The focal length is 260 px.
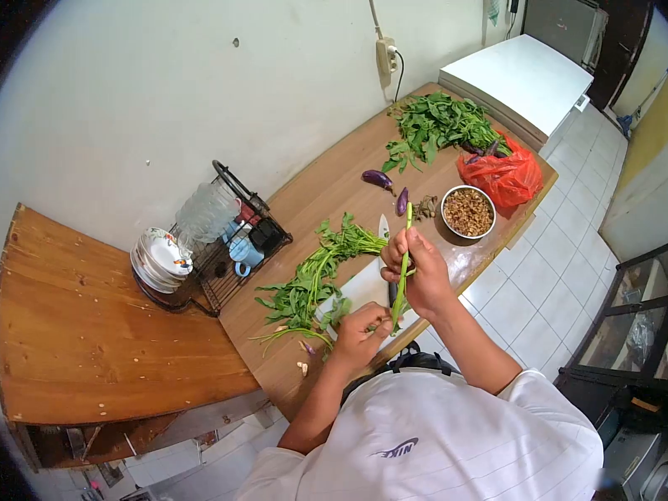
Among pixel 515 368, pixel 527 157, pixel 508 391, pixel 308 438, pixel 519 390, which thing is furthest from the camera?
pixel 527 157

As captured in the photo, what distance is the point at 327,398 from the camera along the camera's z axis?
1.251ft

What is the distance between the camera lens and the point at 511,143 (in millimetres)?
730

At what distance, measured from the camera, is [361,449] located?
245 millimetres

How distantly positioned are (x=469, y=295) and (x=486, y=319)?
18.5 centimetres

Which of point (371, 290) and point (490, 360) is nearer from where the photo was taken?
point (490, 360)

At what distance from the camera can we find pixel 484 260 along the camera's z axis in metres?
0.718

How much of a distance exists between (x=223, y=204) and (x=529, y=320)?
66.23 inches

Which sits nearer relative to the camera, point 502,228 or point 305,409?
point 305,409

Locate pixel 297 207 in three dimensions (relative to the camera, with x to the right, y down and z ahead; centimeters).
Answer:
(-13.6, -16.1, 94.6)

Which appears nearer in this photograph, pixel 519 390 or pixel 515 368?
pixel 519 390

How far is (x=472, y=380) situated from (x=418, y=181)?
0.686 metres

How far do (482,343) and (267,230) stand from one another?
2.298 ft

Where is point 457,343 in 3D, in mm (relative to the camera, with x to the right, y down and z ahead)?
(185, 140, 337)

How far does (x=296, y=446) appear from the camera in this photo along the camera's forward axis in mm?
374

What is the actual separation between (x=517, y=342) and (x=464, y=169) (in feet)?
3.677

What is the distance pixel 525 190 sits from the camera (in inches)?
23.77

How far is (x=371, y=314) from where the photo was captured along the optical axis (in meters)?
0.381

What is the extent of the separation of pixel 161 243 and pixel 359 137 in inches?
32.00

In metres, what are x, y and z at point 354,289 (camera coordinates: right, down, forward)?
(0.064, 0.120, 0.781)

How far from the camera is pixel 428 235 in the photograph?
0.801 m

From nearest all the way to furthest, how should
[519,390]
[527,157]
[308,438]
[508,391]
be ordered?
[519,390], [508,391], [308,438], [527,157]

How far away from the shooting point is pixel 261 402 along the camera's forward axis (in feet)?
4.057
